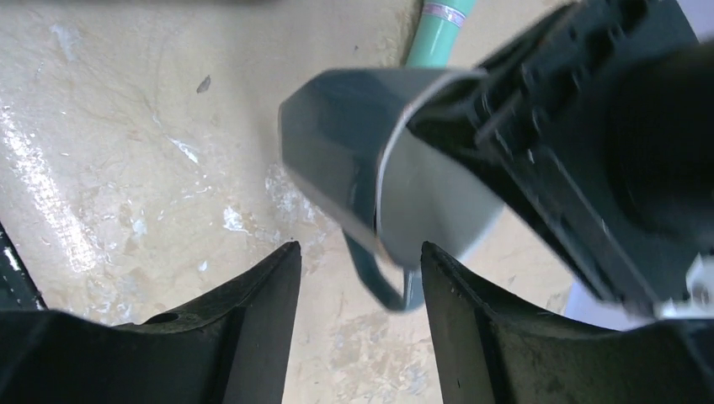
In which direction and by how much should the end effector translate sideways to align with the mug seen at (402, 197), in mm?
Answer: 21 millimetres right.
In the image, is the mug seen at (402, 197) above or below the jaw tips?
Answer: Above.
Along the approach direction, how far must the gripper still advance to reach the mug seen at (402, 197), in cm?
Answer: 4.3 centimetres.
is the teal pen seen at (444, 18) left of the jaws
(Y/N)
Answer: N.
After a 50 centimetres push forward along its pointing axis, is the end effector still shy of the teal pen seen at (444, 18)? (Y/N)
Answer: N.
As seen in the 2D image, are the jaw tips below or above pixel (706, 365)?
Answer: Above.
